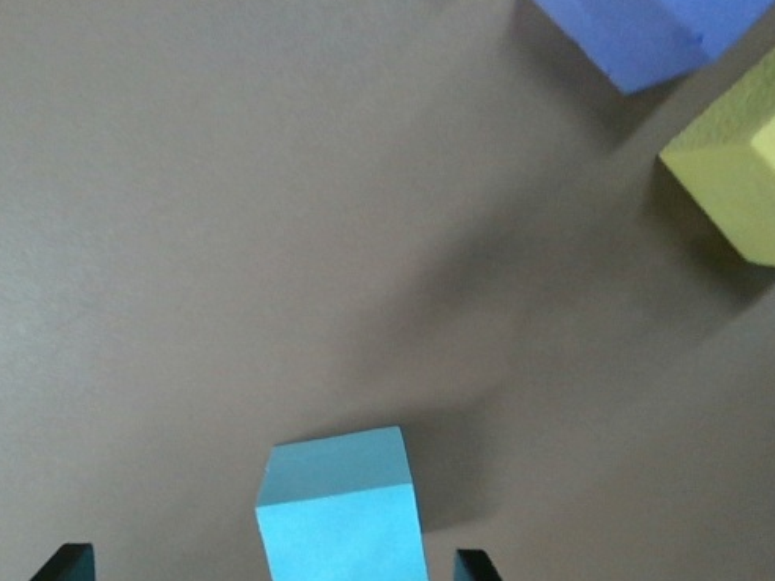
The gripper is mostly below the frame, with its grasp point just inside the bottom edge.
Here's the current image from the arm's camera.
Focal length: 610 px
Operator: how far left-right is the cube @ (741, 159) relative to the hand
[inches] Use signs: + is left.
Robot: -6.1
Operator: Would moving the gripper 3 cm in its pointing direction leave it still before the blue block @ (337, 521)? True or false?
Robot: true
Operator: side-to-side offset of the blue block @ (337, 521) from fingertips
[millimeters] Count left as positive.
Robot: -19
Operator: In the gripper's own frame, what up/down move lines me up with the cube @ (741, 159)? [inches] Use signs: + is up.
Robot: 4.8
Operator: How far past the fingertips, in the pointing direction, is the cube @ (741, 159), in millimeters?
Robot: 54
